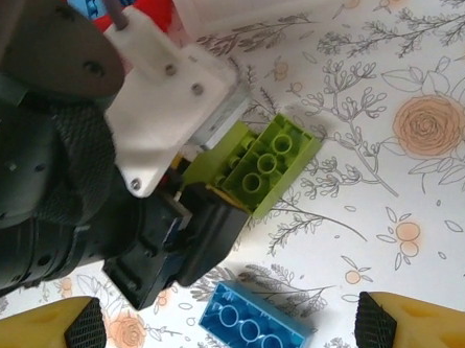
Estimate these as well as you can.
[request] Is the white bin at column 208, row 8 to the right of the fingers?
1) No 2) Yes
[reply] 1) No
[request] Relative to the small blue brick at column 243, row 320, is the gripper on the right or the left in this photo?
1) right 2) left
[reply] 2) left
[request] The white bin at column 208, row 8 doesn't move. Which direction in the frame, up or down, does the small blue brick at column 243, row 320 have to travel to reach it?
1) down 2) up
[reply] 2) up
